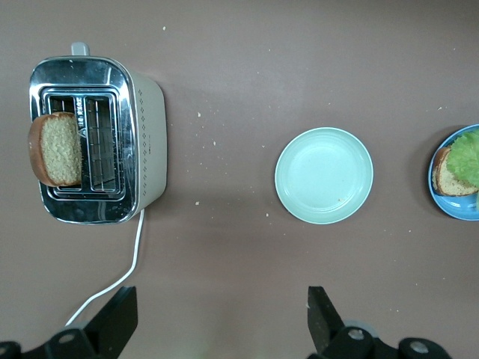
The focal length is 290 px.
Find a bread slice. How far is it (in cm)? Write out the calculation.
Position in the image: (54, 137)
Opposite edges: (52, 114), (57, 185)
Size in pixels = sqrt((57 - 52)^2 + (185 - 114)^2) = 71 px
Physical size ≈ 9.9 cm
Depth = focal length * physical size / size in pixels = 290 * 9.9 / 71 = 40.4 cm
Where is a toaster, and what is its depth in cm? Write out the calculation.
Position in the image: (117, 105)
Opposite edges: (94, 56), (104, 223)
Size in pixels = sqrt((104 - 94)^2 + (223 - 56)^2) = 167 px
Physical size ≈ 24.1 cm
Depth = focal length * physical size / size in pixels = 290 * 24.1 / 167 = 41.9 cm
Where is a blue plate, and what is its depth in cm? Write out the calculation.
Position in the image: (323, 176)
Opposite edges: (289, 211), (359, 140)
Size in pixels = sqrt((359 - 289)^2 + (211 - 140)^2) = 100 px
Physical size ≈ 19.9 cm
Depth = focal length * physical size / size in pixels = 290 * 19.9 / 100 = 57.7 cm
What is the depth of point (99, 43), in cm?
56.5
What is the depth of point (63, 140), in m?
0.411
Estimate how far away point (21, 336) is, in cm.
68.7
